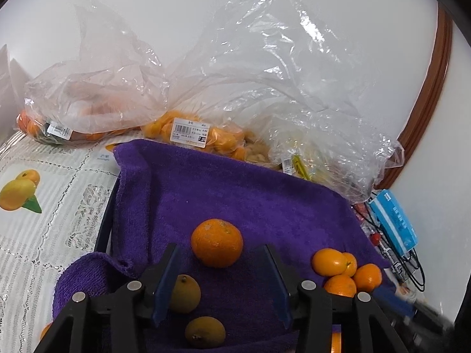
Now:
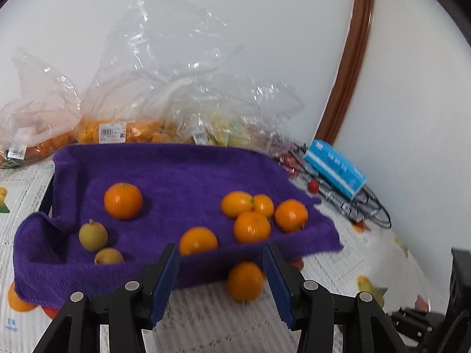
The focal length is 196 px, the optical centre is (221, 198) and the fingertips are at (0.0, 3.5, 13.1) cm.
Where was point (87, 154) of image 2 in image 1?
[159, 155]
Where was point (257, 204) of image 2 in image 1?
[346, 265]
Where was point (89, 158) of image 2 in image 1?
[160, 160]
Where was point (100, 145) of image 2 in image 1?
[179, 149]
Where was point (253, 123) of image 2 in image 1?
[350, 167]
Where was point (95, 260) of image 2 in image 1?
[189, 333]
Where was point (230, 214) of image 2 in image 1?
[323, 273]
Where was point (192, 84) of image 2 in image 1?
[297, 105]
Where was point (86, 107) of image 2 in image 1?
[172, 95]
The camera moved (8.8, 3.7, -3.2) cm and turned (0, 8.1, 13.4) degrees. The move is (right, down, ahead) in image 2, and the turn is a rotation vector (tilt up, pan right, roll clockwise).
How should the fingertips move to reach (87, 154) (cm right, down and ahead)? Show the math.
Same point in image 1: (159, 155)
Lens distortion: too large to triangulate
Depth by eye ≈ 22.9 cm
Right of the camera ≈ -19.2 cm
Down from the camera ≈ -6.3 cm
From the fingertips = (right, down, depth) - fingertips = (-19.2, -6.3, 22.9) - (0.0, 3.5, 13.1) = (-19.2, -9.8, 9.8) cm
Between the fingers? no
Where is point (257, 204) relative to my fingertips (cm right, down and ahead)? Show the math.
Same point in image 1: (346, 265)
Lens distortion: too large to triangulate
Depth by eye ≈ 24.0 cm
Right of the camera = (x - centre x) * depth / focal length = (257 - 221) * 24.0 / 196 = 4.4 cm
Down from the camera = (y - centre y) * depth / focal length = (204 - 198) * 24.0 / 196 = 0.7 cm
From the fingertips = (right, down, depth) - fingertips = (4.4, 0.7, 24.0) - (0.0, 3.5, 13.1) = (4.4, -2.8, 10.9) cm
Between the fingers? no
